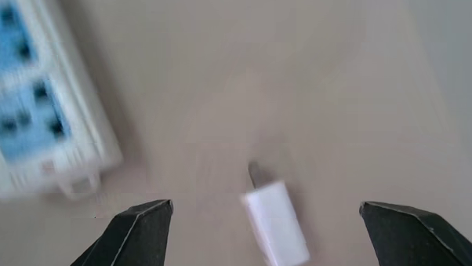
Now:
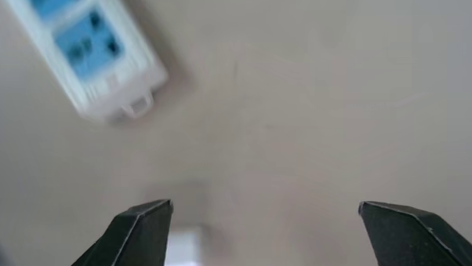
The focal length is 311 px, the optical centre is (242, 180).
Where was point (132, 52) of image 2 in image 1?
[80, 135]
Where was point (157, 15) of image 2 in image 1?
[119, 88]
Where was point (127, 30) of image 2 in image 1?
[77, 110]
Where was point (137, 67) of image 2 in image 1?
[84, 154]
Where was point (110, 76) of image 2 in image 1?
[48, 162]
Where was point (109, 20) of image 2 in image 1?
[57, 97]
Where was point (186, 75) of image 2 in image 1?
[143, 158]
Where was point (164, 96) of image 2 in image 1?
[114, 178]
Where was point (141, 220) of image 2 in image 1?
on the gripper
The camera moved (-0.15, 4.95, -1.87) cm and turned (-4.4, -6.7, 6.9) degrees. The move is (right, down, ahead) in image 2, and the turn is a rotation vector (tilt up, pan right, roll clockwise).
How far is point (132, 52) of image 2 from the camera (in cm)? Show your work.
In image 1: (80, 135)
Lens distortion: small
With the camera's turn undone = (80, 135) rotated by (4.4, 6.7, -6.9) degrees = (117, 130)
Disparity in y = 130 - 52 = 78 px
Pixels from centre = 130 - 180 = -50 px
Depth = (focal length · move down - pixels from centre · move ahead) / disparity = (311 · 4.95 - (-50) · (-1.87)) / 78 = (1539.45 - 93.5) / 78 = 1445.95 / 78 = 18.5 cm
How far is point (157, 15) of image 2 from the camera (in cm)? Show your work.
In image 1: (119, 88)
Lens distortion: small
With the camera's turn undone = (119, 88) rotated by (4.4, 6.7, -6.9) degrees = (146, 79)
Disparity in y = 79 - 15 = 64 px
Pixels from centre = 79 - 180 = -101 px
Depth = (focal length · move down - pixels from centre · move ahead) / disparity = (311 · 4.95 - (-101) · (-1.87)) / 64 = (1539.45 - 188.87) / 64 = 1350.58 / 64 = 21.1 cm
